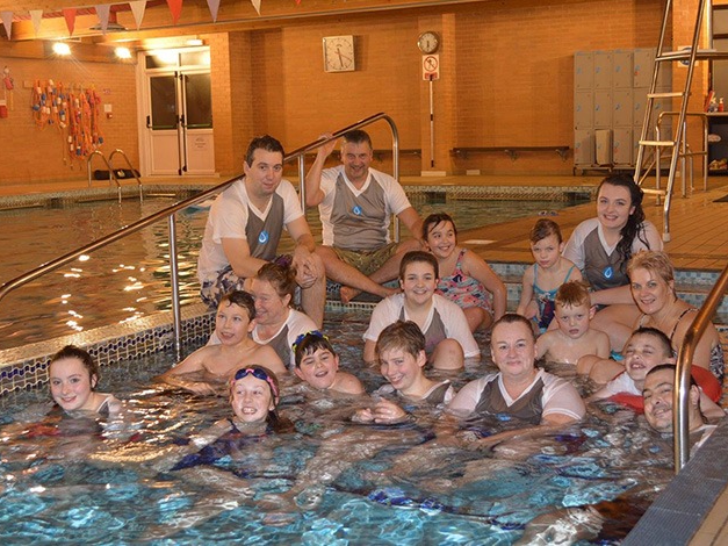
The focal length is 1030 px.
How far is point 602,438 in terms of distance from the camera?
4.52 meters

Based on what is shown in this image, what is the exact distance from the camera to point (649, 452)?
4302 mm

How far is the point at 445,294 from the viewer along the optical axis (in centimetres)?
685

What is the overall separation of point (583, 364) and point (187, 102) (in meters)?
19.6

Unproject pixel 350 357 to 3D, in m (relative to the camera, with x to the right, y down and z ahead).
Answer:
(-0.09, 0.53, 6.49)

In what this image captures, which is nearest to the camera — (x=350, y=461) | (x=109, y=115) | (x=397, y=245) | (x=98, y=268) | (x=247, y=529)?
(x=247, y=529)

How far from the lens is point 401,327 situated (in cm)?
502

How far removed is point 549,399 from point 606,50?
48.6ft

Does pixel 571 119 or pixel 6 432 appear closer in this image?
pixel 6 432

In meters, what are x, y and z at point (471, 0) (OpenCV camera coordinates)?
(1.87, -4.70, 17.81)

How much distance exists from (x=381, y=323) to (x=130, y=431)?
1689mm

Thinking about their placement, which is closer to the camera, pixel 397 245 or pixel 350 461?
pixel 350 461

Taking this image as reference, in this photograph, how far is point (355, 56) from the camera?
21315 mm

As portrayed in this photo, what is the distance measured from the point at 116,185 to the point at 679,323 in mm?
16190

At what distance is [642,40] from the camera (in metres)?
18.4

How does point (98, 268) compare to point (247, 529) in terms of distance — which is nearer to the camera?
point (247, 529)

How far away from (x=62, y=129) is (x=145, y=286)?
1442 centimetres

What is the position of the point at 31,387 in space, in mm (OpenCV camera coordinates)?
(-1871, 644, 5834)

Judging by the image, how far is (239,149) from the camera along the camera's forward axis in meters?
22.7

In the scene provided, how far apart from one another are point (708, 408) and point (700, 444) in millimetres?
1044

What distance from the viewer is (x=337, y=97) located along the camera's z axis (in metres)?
21.6

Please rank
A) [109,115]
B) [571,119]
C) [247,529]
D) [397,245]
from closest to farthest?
1. [247,529]
2. [397,245]
3. [571,119]
4. [109,115]

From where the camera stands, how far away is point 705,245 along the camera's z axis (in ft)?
27.1
